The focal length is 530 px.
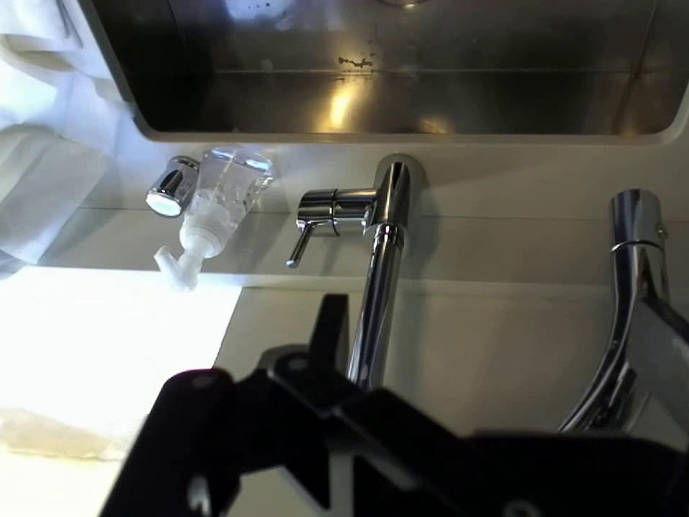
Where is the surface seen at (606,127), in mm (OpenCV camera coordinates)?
(283, -142, 548)

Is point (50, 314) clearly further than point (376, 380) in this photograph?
Yes

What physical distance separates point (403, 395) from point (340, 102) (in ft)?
1.201

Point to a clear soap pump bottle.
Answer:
[217, 209]

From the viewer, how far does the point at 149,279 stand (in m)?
0.608

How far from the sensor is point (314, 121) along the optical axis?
0.634 metres

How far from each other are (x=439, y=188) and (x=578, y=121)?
0.560 ft

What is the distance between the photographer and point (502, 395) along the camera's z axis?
0.474m

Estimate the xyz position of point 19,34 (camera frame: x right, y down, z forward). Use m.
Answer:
(-0.301, -0.210, 0.521)

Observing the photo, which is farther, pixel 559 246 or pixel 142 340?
pixel 142 340

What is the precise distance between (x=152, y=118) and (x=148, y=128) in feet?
0.053

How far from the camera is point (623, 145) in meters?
0.508

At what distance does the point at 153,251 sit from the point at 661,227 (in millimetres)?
522

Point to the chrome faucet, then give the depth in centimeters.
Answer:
[396, 189], 52.3 centimeters

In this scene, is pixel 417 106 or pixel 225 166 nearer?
pixel 225 166

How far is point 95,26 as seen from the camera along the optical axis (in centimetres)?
52.1

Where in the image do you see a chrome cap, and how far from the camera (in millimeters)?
(171, 187), 585 millimeters

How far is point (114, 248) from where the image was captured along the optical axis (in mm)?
635

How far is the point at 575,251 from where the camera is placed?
0.552 metres

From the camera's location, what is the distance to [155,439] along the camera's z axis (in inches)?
3.71
